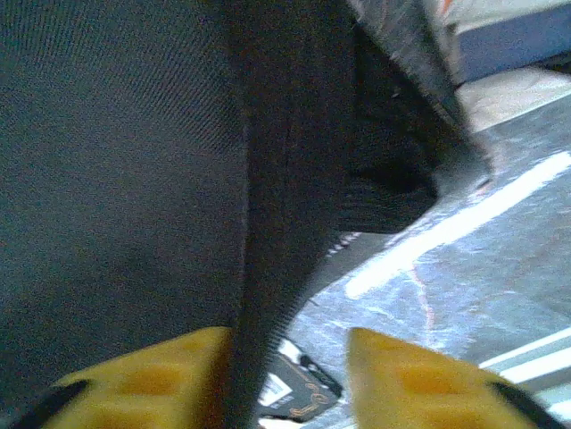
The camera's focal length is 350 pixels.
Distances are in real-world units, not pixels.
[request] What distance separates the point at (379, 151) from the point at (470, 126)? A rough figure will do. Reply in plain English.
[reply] Straight-line distance, the point at (379, 151) to the point at (470, 126): 31 mm.
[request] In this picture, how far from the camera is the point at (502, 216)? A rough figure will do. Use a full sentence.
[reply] The estimated depth of the point at (502, 216) from the camera is 141 mm.
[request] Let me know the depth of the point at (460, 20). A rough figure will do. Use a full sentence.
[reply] Seen from the camera, the point at (460, 20) lies at a depth of 98 mm.
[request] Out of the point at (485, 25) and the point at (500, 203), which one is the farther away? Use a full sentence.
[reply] Between the point at (485, 25) and the point at (500, 203), the more distant from the lens is the point at (500, 203).
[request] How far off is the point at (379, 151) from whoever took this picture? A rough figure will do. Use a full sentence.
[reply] The camera sees the point at (379, 151) at a depth of 126 mm.
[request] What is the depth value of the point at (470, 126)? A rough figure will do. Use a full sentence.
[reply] The z-distance from the camera to the point at (470, 126) is 118 mm.
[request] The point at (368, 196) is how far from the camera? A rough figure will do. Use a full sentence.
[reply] The point at (368, 196) lies at roughly 128 mm from the camera.
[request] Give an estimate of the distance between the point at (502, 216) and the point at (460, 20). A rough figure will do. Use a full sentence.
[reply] The point at (502, 216) and the point at (460, 20) sit about 80 mm from each other.
